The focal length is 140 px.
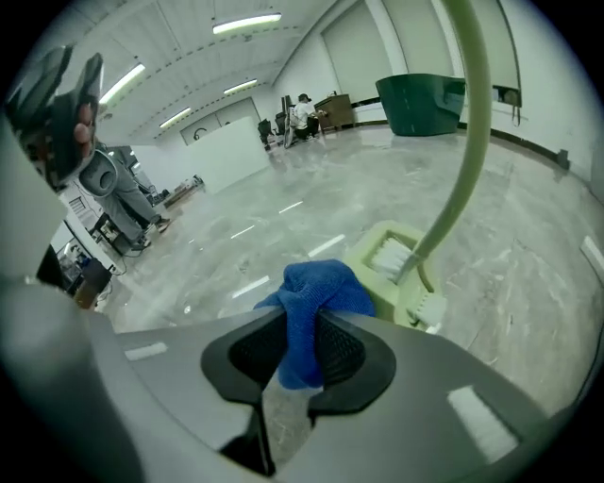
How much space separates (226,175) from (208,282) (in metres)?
1.34

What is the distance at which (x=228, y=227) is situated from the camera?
1.850ft

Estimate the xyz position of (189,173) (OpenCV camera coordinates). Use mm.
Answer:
(-4794, -2704, 4855)

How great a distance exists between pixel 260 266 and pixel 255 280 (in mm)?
39

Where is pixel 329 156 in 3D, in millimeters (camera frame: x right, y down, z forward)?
(207, -588, 952)

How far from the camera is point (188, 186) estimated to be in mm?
5090

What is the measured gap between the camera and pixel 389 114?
2.981 ft

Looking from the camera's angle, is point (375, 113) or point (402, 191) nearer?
point (402, 191)

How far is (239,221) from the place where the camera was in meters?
0.57

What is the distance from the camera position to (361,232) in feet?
0.99

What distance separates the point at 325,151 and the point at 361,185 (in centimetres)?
88.6

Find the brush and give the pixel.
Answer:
[469, 171]

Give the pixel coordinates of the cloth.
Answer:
(316, 292)

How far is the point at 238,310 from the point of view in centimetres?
24.9

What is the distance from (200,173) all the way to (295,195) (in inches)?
49.66

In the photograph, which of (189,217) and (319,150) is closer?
(189,217)

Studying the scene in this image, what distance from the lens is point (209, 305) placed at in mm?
279

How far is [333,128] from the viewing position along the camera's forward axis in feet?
9.62

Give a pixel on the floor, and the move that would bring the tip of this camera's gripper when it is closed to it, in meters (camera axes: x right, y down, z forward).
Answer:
(236, 218), offset (-0.288, -0.134, 0.503)

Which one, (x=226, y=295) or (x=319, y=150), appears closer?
(x=226, y=295)
